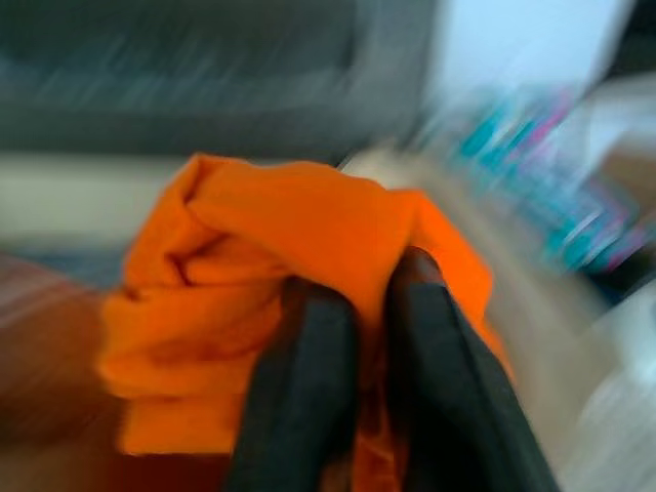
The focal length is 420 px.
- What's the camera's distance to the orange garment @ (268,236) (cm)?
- about 8.1 centimetres
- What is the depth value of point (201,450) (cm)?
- about 9.1 centimetres
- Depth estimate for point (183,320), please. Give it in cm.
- about 9.5 centimetres
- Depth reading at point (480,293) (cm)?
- about 10.9 centimetres
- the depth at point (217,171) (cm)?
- about 10.5 centimetres
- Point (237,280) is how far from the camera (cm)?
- about 9.3 centimetres
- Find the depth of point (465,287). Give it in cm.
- about 10.4 centimetres
